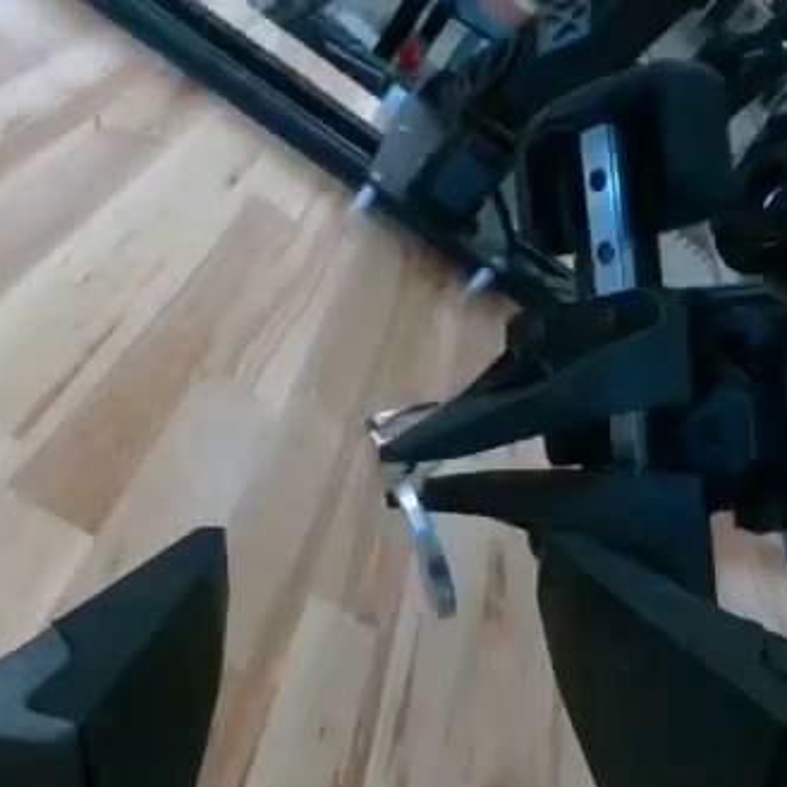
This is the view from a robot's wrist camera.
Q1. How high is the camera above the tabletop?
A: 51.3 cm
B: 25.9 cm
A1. B: 25.9 cm

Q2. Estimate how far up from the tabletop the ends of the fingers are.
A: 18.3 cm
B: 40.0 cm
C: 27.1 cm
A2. A: 18.3 cm

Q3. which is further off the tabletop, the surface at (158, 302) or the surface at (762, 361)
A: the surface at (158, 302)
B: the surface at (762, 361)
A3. B: the surface at (762, 361)

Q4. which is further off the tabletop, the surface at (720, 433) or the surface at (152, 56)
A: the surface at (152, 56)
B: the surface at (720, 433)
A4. B: the surface at (720, 433)

